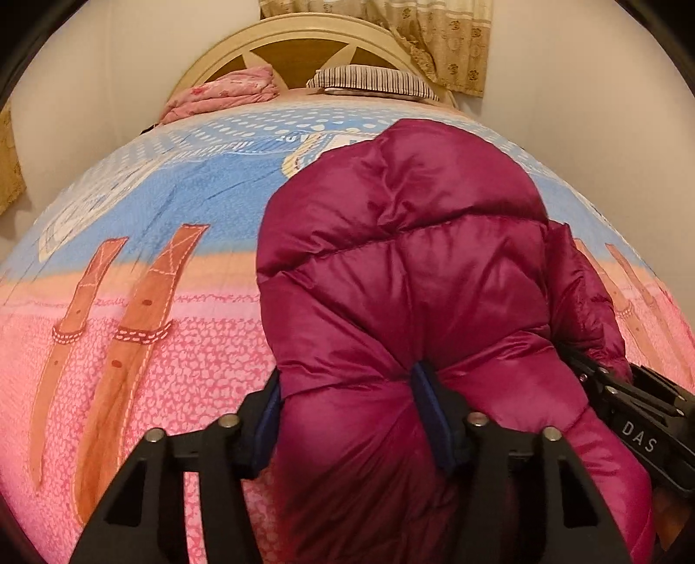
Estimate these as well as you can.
Checking the surface at (544,129) against the surface at (305,130), the farther from the camera turns out to be the surface at (544,129).
From where the picture was taken, the surface at (416,280) is about 10.4 cm away.
The camera sees the surface at (468,392) at a depth of 9.2 cm.
The camera sees the surface at (314,171) at a depth of 12.4 cm.
The vector from the surface at (293,340) to the surface at (305,130) has a length of 51.0 cm.
The image puts the surface at (293,340) at a depth of 10.4 cm.
The surface at (227,431) lies at a distance from the surface at (416,280) of about 8.7 cm.
The depth of the surface at (227,431) is 6.8 cm.
